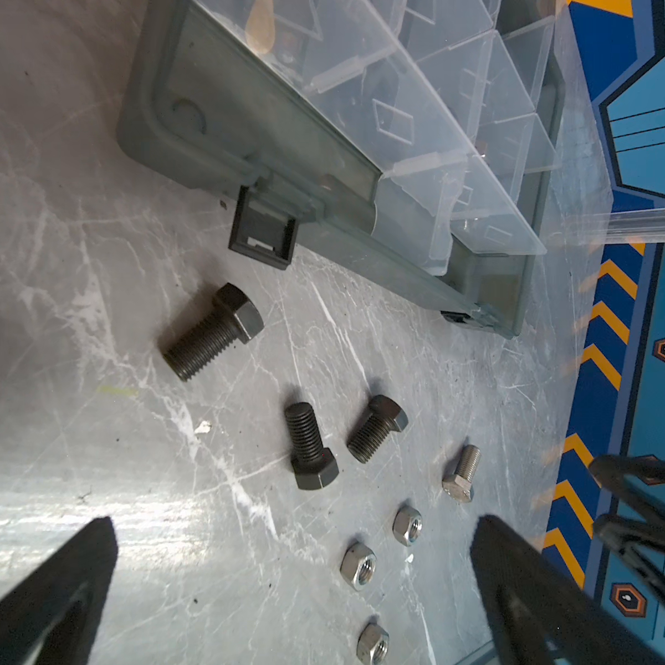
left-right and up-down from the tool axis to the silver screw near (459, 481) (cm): right by 14.8 and down by 17.8
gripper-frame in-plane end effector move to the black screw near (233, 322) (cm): left by 2.4 and up by 2.0
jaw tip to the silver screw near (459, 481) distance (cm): 29.2
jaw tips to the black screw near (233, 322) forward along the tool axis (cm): 7.6
